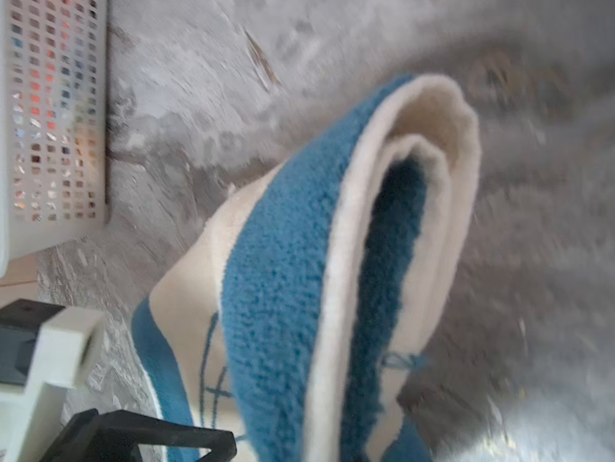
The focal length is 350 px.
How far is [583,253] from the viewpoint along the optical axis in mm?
147

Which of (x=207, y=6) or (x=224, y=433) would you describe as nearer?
(x=224, y=433)

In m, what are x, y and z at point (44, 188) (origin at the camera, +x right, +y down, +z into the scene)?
(-0.254, -0.039, 0.343)

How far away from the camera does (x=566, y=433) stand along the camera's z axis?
154 mm

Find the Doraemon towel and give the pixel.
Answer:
[279, 268]

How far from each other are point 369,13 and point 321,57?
0.124 feet

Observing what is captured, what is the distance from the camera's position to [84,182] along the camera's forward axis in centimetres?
37.9

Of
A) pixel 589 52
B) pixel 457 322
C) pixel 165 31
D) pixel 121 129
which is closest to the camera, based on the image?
pixel 589 52

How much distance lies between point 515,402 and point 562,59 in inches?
5.76

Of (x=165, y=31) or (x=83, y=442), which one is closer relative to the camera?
(x=83, y=442)

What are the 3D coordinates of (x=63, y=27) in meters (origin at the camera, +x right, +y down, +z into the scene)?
(-0.239, -0.187, 0.343)

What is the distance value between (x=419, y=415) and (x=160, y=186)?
286 mm

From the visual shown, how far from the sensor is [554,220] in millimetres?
152

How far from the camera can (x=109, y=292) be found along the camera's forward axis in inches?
16.53

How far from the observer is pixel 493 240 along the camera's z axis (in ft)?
0.55

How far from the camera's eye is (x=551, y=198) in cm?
15.2

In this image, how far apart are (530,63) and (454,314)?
11.6 cm

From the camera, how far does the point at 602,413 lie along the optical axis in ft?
0.48
